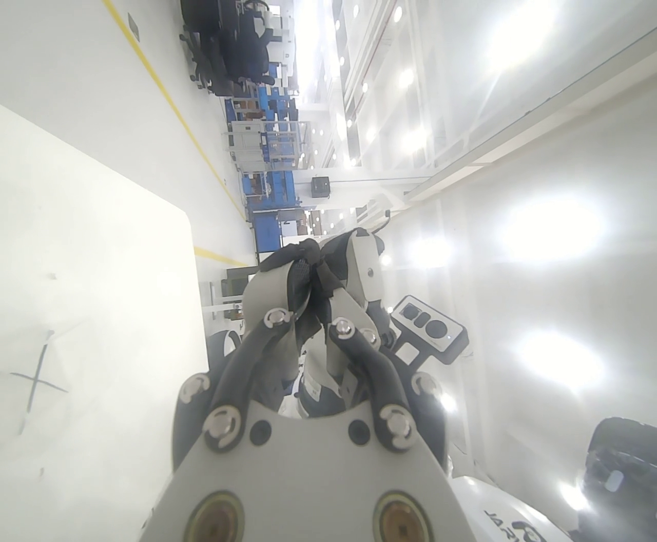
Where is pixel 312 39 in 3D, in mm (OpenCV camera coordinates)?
(-90, -5517, 5511)

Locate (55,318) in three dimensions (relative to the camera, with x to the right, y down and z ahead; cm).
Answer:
(-31.3, 5.9, 27.5)

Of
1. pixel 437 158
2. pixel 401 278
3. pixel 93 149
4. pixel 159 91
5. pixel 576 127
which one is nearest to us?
pixel 93 149

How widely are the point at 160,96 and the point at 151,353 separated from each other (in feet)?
8.753

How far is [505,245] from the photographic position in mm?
3811

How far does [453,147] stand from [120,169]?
16.740ft

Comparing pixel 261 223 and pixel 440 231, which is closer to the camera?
pixel 440 231

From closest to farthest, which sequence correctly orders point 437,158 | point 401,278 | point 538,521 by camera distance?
point 538,521, point 437,158, point 401,278

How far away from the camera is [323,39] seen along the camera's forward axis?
5655 millimetres

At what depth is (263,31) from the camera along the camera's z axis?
3.276m

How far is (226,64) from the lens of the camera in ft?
10.936

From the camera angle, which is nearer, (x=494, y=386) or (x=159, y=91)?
(x=159, y=91)

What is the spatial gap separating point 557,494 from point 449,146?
6.023 metres

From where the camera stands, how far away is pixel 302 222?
7094mm

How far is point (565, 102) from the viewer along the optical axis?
282.8 cm

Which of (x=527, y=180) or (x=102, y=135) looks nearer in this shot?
(x=102, y=135)

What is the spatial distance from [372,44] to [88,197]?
709.5cm

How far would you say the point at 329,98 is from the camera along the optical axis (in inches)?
244.18

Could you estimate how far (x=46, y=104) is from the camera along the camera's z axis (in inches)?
39.84

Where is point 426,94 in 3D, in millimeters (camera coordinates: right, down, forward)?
(2221, -3517, 4619)

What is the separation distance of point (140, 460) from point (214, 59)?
4.422m

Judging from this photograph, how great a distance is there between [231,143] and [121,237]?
18.763 ft

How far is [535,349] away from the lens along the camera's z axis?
3.609 metres
